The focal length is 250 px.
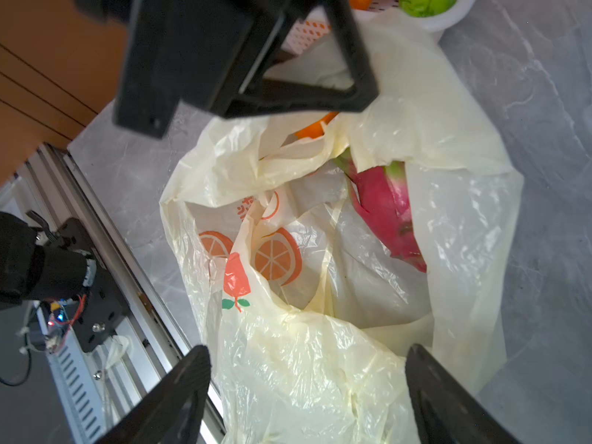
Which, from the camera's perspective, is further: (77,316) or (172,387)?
(77,316)

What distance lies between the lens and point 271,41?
0.09 m

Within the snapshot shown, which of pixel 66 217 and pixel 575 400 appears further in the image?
pixel 66 217

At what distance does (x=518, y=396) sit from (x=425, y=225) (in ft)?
0.64

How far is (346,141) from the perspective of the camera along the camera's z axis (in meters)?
0.16

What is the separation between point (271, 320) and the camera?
8.04 inches

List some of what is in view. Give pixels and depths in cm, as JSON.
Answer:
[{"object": "pink dragon fruit", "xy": [383, 207], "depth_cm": 19.0}]

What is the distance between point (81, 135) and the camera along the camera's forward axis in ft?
1.60

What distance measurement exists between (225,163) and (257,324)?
0.407ft

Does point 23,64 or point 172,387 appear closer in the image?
point 172,387

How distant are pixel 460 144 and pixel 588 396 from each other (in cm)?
24.2

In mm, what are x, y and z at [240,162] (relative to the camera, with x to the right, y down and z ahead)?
(-36, -37, 164)

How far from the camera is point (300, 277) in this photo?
11.06 inches

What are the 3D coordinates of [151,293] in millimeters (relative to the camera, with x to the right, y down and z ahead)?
(-190, 88, 341)

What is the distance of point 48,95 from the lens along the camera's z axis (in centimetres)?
47.9

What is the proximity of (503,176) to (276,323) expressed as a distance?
173mm

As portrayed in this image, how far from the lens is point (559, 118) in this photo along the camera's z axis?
0.26m

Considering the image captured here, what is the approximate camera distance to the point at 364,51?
11.0cm
